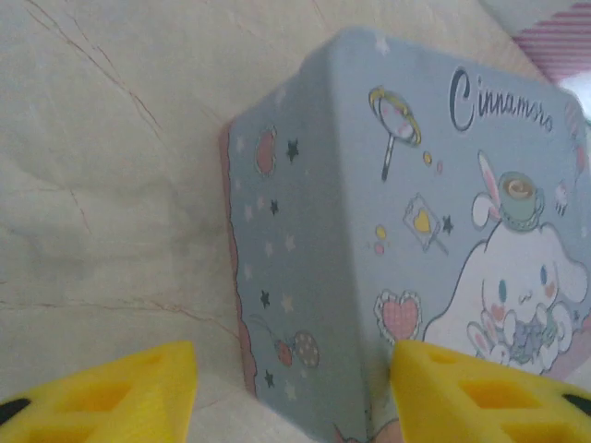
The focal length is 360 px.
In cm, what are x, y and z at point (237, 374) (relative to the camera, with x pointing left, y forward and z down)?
(2.2, 14.9, 6.3)

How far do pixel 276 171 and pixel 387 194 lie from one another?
0.037 meters

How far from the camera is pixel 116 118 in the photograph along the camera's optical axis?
0.130 m

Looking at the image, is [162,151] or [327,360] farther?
[162,151]

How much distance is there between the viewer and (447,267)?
0.359 feet

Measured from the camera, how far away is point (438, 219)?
108mm

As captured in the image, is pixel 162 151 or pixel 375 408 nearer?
pixel 375 408

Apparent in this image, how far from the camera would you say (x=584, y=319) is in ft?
0.550

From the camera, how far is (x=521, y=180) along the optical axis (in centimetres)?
14.0

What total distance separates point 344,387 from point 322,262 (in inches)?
1.30

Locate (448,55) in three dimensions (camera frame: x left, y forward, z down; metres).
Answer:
(-0.051, 0.117, -0.054)

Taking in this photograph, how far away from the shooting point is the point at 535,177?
148mm

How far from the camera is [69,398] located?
66 mm

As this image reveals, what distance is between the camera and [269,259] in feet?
0.408

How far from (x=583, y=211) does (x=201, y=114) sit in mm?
187

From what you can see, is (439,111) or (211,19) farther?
(211,19)

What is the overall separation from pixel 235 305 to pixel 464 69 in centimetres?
12.2
